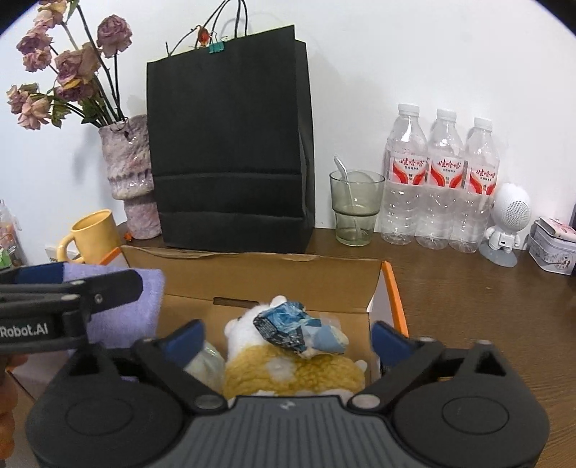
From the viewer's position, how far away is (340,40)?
12.36 inches

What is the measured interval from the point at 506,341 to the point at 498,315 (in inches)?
1.82

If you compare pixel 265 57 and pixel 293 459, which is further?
pixel 265 57

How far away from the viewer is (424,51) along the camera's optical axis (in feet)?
0.935

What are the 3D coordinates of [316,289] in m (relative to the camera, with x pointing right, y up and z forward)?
(0.029, -0.032, 0.283)

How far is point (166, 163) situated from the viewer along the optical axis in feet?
1.246

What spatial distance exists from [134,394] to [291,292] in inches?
9.51

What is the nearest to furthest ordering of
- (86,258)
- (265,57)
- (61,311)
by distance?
(61,311) < (265,57) < (86,258)

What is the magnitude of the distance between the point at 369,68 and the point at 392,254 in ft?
1.000

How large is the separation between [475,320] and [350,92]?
0.378m

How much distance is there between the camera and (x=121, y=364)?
0.072 m

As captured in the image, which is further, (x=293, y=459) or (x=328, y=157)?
(x=328, y=157)

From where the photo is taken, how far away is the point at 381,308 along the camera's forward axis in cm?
24.0

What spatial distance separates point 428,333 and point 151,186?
491mm

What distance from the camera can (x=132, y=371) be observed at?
0.240ft

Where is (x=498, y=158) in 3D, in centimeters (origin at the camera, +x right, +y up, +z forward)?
(33.0, 15.9, 30.5)

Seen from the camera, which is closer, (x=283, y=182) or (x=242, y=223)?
(x=283, y=182)

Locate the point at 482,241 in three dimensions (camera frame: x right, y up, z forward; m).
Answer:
(0.347, 0.032, 0.389)

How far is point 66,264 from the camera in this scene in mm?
173

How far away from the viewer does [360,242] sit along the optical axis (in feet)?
1.390

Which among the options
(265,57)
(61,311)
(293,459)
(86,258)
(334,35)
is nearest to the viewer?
(293,459)

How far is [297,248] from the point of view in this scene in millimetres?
397

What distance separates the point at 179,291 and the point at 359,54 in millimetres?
446
